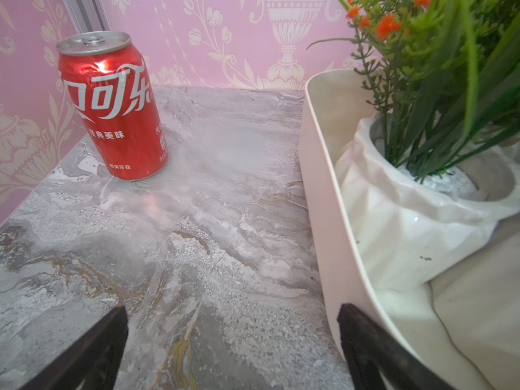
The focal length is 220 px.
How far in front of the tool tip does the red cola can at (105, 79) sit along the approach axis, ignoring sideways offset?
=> Roughly 4.5 inches
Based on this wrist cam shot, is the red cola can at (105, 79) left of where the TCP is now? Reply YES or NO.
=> YES
